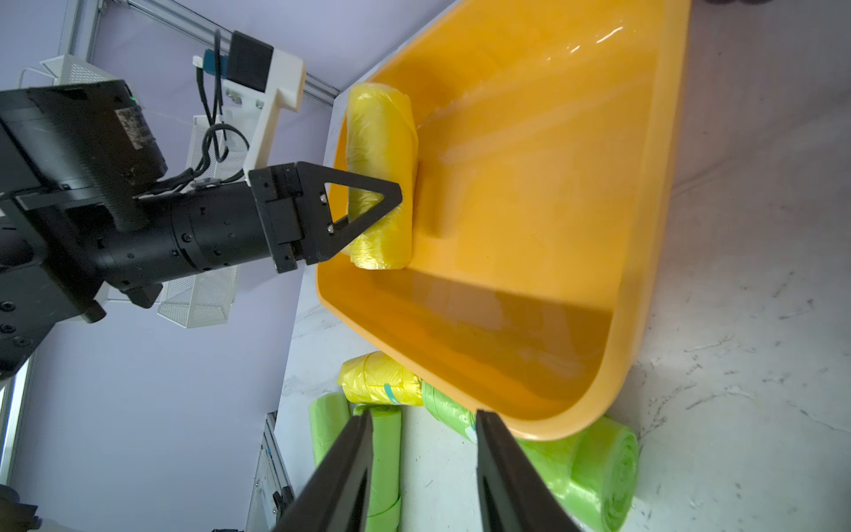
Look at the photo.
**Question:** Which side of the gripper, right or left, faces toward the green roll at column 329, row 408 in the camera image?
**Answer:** Left

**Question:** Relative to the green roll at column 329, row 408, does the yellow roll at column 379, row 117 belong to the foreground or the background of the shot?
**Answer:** The foreground

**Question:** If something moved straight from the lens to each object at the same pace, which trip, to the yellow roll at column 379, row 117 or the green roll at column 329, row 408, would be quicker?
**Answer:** The yellow roll

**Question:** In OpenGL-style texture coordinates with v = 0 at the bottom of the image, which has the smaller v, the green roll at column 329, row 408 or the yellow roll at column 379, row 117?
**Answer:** The green roll

